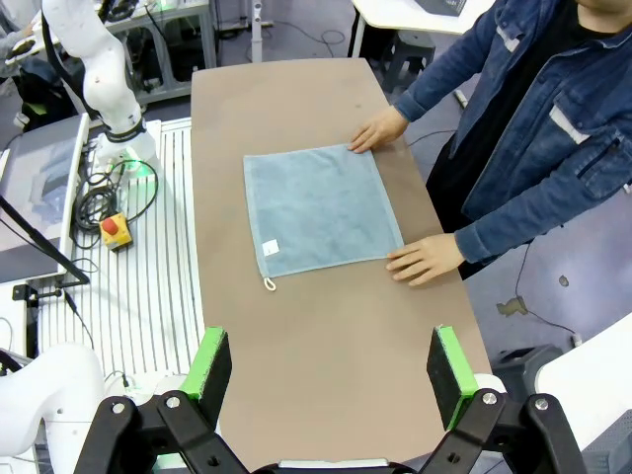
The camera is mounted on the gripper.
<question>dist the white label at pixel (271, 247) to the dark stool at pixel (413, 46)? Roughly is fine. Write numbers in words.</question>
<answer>One hundred ninety-six centimetres.</answer>
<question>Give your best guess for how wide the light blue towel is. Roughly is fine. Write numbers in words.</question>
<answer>Thirty-five centimetres.</answer>
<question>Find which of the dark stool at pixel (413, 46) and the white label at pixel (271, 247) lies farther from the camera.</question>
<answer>The dark stool.</answer>
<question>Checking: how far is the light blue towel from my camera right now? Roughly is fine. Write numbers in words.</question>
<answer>Eighty-six centimetres.</answer>
